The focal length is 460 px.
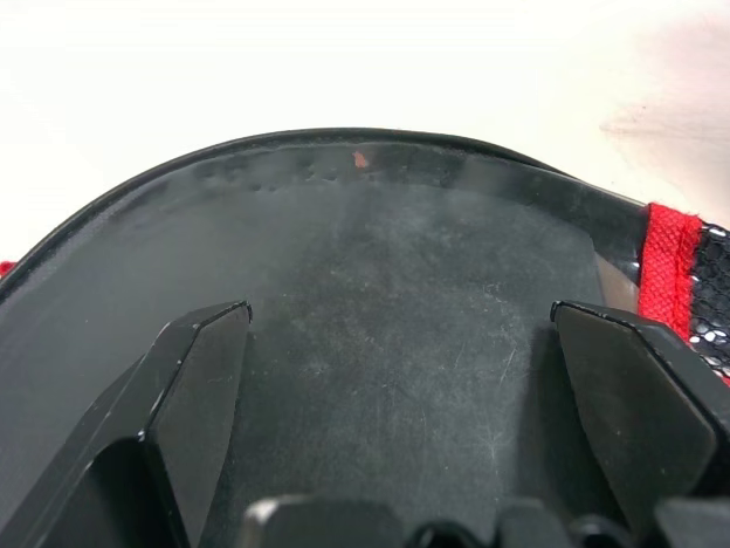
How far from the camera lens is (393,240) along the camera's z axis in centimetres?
12.4

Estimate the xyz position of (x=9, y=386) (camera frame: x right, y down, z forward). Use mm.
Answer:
(-77, 24, 98)

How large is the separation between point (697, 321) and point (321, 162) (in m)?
0.107

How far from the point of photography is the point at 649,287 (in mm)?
117

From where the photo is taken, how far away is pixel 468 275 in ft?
0.380

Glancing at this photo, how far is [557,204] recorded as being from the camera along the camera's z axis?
13.1cm

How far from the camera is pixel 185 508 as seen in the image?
6.5 centimetres

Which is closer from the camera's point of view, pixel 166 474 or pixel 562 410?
pixel 166 474

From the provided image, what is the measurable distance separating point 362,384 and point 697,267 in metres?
0.091

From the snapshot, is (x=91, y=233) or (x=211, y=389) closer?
(x=211, y=389)

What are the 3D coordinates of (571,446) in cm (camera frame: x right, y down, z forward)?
(4.2, 3.5, 9.3)

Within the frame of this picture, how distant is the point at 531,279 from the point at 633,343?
0.147ft

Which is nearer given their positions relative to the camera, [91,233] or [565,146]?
[91,233]

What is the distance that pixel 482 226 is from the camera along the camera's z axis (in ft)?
0.412

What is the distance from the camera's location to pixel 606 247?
12.8cm

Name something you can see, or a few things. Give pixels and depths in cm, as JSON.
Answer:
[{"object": "paddle", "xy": [388, 347], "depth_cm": 10.4}]

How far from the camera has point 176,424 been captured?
0.064 meters

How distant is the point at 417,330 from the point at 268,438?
4.0cm
